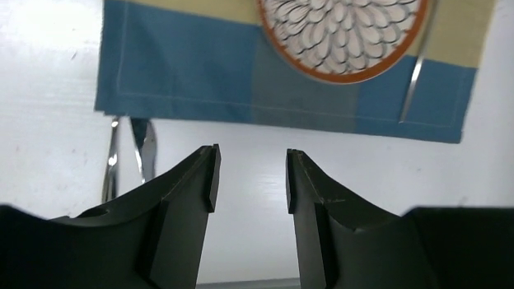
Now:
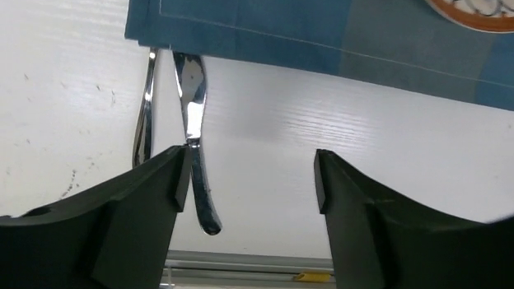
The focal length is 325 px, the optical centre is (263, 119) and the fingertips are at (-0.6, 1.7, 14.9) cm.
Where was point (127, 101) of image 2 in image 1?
[96, 159]
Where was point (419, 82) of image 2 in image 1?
[312, 123]
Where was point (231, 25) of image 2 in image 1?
[168, 96]
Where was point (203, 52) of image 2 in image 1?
[151, 116]
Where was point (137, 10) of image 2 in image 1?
[102, 92]
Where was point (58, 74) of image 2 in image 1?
[42, 144]
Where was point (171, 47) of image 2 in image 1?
[128, 114]
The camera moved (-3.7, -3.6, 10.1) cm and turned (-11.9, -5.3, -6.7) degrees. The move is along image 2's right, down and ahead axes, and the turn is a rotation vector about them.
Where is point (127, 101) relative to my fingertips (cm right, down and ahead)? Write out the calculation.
In image 1: (96, 159)
Lens distortion: small
Without the rotation = (96, 159) rotated by (11.9, 5.3, 6.7) degrees = (133, 74)
Shift in y = 74 - 101 = -27 px
Pixels from centre = 74 - 119 = -45 px
Depth = (focal length · move down - pixels from centre · move ahead) / shift = (325 · (-3.6) - (-45) · 10.1) / (-27) = (-1170 - (-454.5)) / (-27) = -715.5 / (-27) = 26.5 cm
Right of the camera = (x - centre x) · depth / focal length = (127 - 263) · 26.5 / 325 = -11.1 cm
Down from the camera = (y - centre y) · depth / focal length = (101 - 119) · 26.5 / 325 = -1.5 cm
Offset = (right, down, depth) - fingertips = (-11.1, -1.5, 26.5) - (-0.6, 1.7, 14.9) = (-10.5, -3.2, 11.6) cm
Between the fingers? no
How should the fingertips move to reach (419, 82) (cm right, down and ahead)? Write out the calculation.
In image 1: (312, 123)
Lens distortion: small
Without the rotation = (312, 123) rotated by (11.9, 5.3, 6.7) degrees = (348, 62)
Shift in x = 348 - 419 = -71 px
Pixels from centre = 348 - 263 = 85 px
Depth = (focal length · move right - pixels from centre · move ahead) / shift = (325 · (-3.7) - 85 · 10.1) / (-71) = (-1202.5 - 858.5) / (-71) = -2061 / (-71) = 29.0 cm
Right of the camera ≈ 14.1 cm
Down from the camera ≈ -3.3 cm
Offset = (right, down, depth) - fingertips = (14.1, -3.3, 29.0) - (-0.6, 1.7, 14.9) = (14.7, -5.0, 14.1) cm
Between the fingers? no
